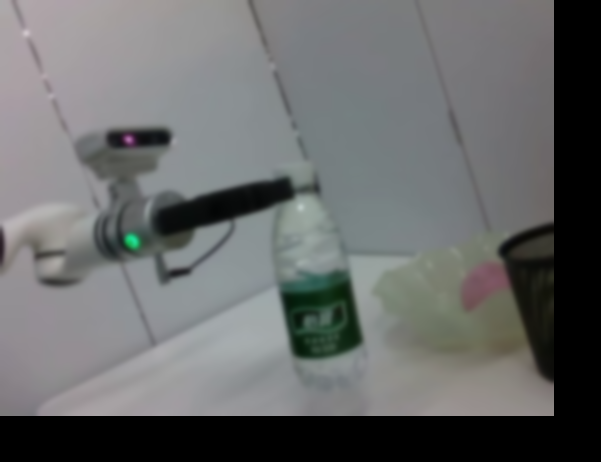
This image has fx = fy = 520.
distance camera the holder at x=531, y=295 396 mm
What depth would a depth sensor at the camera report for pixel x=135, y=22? 917 mm
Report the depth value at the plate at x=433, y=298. 624 mm
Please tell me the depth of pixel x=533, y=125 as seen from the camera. 591 mm
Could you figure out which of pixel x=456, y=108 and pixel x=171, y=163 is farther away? pixel x=171, y=163
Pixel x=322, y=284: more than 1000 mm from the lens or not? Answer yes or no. no
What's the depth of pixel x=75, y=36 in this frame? 874 mm
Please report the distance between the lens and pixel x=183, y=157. 951 mm
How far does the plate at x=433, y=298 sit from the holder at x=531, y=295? 232 mm
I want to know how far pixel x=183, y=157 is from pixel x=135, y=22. 243 mm
